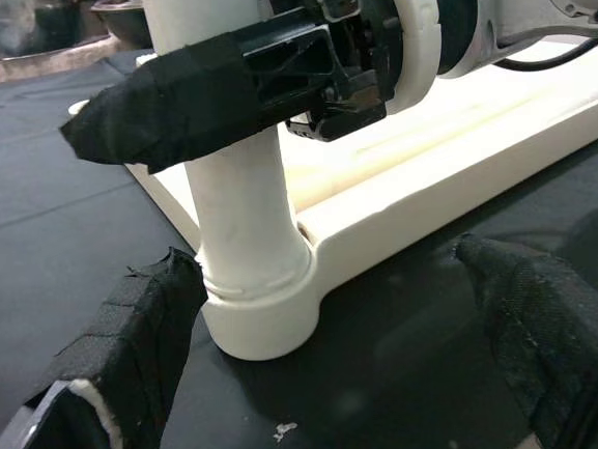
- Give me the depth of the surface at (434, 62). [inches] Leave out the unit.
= 5.3
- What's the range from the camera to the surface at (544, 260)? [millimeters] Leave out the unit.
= 78
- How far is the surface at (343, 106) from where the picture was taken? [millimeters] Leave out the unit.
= 121
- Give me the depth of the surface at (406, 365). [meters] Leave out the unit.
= 0.179
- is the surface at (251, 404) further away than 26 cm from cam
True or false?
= false
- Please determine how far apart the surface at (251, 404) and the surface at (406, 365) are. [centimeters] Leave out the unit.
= 6.6
